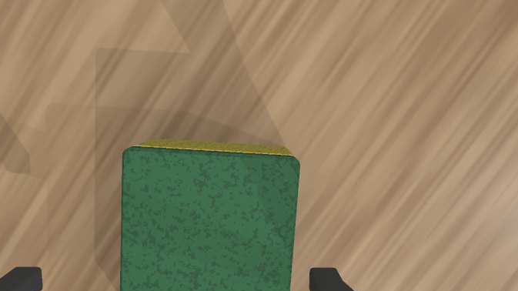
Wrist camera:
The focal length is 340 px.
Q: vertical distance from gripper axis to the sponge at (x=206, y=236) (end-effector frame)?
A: Up by 1.7 cm
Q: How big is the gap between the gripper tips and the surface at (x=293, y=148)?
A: 7.4 cm
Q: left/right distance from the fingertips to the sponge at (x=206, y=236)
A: Right by 1.2 cm
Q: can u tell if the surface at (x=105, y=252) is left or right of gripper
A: Left
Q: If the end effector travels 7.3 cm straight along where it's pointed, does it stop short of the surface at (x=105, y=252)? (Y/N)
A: N
